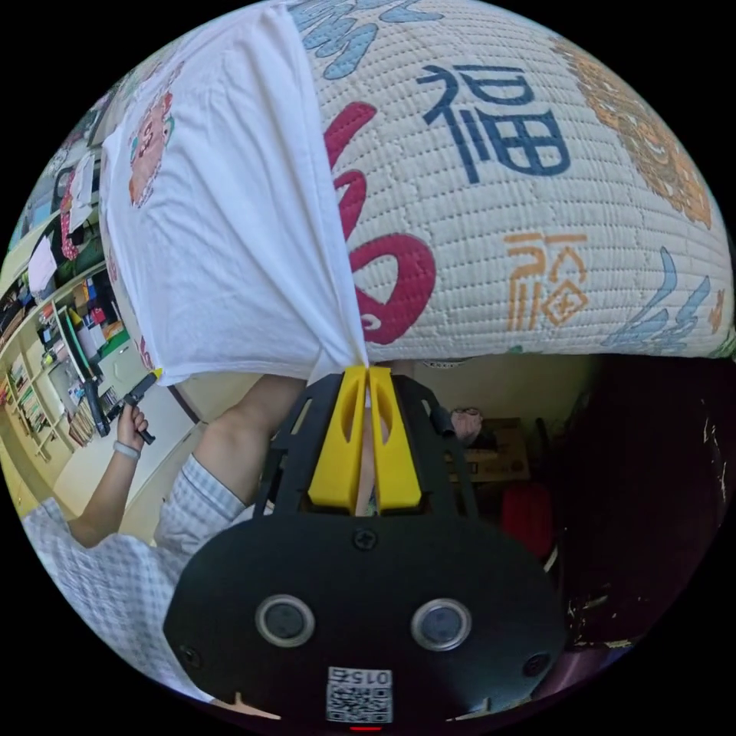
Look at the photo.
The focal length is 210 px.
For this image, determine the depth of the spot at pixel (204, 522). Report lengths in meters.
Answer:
0.226
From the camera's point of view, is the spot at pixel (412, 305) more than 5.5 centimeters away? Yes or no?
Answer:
Yes
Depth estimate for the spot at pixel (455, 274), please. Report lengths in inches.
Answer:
4.4
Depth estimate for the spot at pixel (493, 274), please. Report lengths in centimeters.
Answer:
10.2
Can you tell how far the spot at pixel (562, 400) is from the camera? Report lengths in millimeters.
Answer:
634
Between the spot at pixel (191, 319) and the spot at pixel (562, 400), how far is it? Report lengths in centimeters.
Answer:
108.2
